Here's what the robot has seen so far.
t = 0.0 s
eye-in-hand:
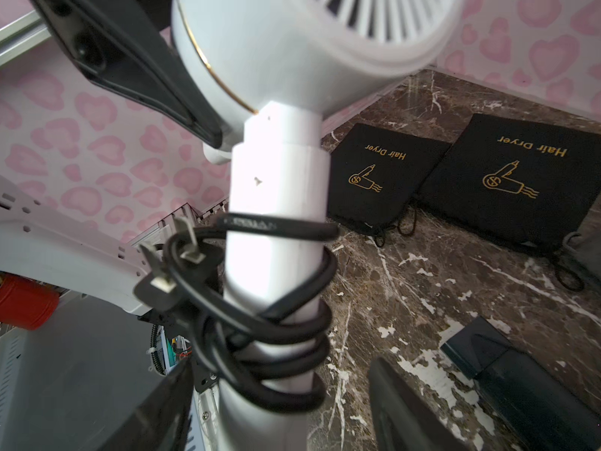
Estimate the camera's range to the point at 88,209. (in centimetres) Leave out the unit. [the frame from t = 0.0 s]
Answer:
52.7
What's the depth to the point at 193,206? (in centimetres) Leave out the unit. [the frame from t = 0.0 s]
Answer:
65.8
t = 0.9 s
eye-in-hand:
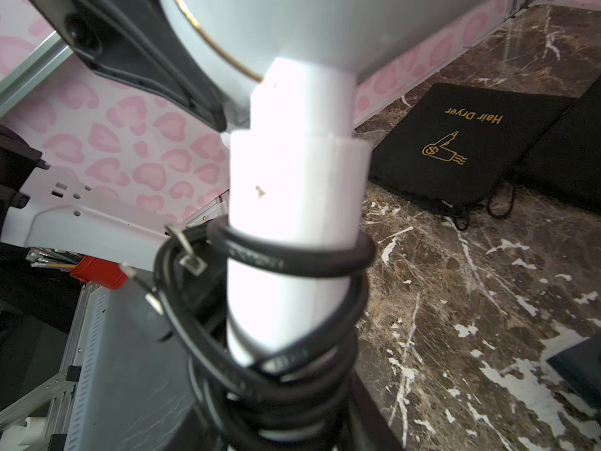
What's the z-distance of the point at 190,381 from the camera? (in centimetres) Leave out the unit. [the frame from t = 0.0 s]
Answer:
8.8
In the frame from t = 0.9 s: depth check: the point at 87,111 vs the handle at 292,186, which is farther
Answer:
point at 87,111
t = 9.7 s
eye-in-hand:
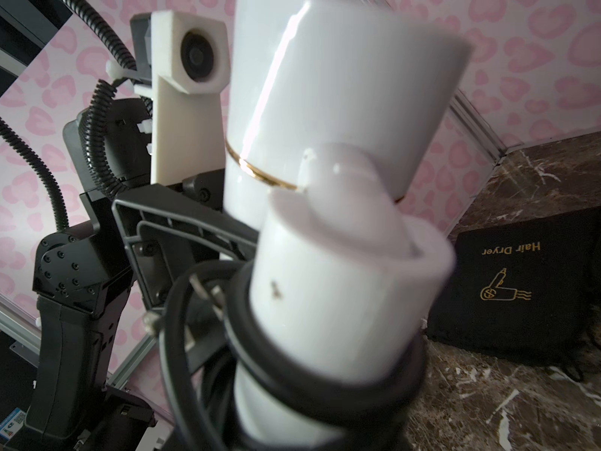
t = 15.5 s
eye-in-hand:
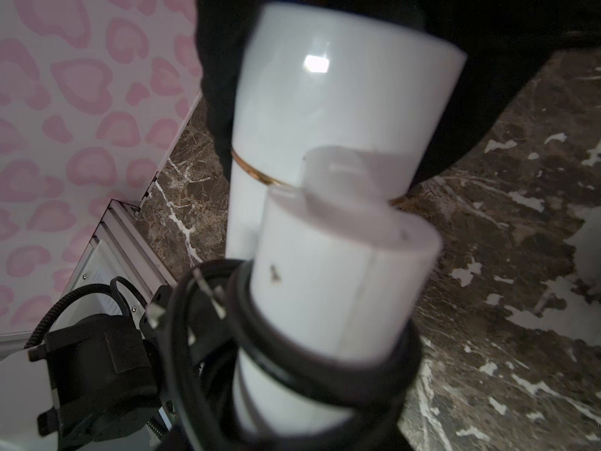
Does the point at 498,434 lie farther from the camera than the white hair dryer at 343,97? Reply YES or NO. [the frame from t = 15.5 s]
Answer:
YES.
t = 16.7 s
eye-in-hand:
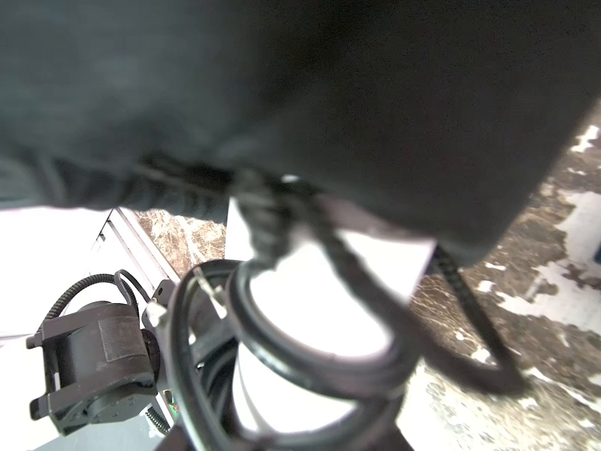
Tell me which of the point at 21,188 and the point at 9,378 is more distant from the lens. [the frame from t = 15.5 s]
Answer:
point at 21,188
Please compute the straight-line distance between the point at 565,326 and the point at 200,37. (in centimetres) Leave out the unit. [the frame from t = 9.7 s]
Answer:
48.5
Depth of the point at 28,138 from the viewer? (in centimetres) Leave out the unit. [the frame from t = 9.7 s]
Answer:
49.2
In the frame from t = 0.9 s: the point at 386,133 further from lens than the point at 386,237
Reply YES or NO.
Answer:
YES.
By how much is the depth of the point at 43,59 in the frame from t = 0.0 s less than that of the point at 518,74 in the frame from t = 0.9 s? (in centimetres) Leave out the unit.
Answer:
11.4
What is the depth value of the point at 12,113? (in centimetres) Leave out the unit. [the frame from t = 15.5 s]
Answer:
29.7
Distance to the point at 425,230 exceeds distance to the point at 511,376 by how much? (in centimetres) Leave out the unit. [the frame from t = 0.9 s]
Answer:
11.7
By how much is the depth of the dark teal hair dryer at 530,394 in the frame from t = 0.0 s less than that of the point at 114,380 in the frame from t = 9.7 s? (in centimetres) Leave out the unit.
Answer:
25.4
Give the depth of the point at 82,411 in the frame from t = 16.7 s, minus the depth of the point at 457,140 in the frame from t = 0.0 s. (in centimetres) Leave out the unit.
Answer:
-34.9
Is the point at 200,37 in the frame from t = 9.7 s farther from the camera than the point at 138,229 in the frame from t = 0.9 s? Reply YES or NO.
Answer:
NO.
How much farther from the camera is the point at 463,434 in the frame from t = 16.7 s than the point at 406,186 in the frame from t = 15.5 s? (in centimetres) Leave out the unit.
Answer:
11.1
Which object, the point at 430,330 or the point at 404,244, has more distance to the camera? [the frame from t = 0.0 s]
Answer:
point at 404,244
